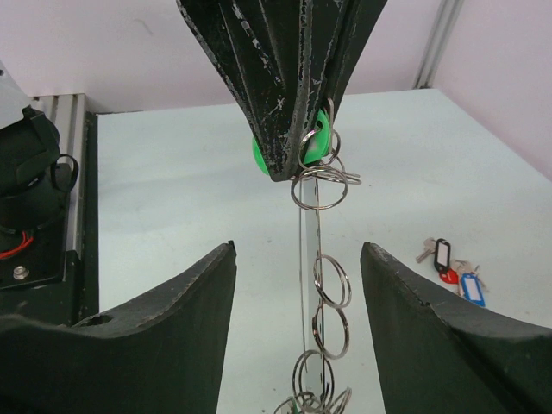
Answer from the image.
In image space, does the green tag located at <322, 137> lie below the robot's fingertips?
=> No
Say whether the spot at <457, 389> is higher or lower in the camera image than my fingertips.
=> Lower
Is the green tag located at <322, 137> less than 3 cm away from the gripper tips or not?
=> No
